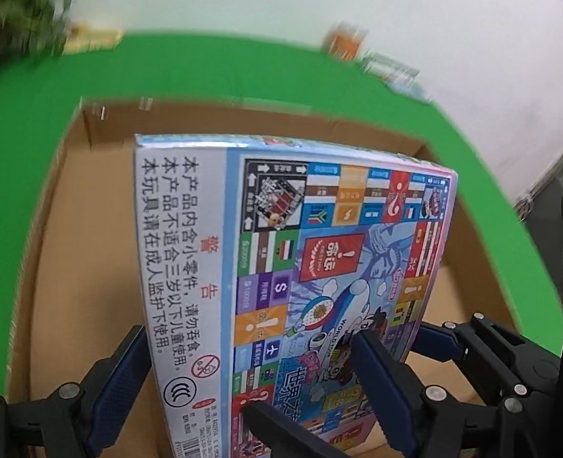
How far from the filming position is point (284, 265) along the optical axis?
0.091m

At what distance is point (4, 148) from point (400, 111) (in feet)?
2.664

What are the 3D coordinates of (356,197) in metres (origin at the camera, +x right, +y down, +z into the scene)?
(0.024, -0.010, 0.095)

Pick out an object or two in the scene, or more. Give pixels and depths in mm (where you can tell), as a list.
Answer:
- orange jar (343, 39): 725 mm
- colourful board game box (299, 261): 93 mm
- open cardboard carton (89, 301)

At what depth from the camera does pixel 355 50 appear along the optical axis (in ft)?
2.458

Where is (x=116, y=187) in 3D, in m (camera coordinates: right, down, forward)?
(-0.134, -0.035, 0.218)

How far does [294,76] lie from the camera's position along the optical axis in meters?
0.600

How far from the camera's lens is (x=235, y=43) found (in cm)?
64.6

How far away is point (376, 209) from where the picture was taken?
10.1cm

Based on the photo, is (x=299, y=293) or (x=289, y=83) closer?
(x=299, y=293)

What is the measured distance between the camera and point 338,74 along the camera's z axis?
2.276ft

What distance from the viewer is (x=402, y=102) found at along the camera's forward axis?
0.727 metres

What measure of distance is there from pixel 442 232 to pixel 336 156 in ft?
0.234

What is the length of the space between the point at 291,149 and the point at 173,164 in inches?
1.26

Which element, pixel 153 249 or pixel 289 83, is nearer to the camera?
pixel 153 249

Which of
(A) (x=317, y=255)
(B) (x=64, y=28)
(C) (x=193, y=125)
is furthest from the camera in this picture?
(B) (x=64, y=28)

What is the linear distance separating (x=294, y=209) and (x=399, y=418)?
7.2 cm

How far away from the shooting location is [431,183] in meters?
0.111
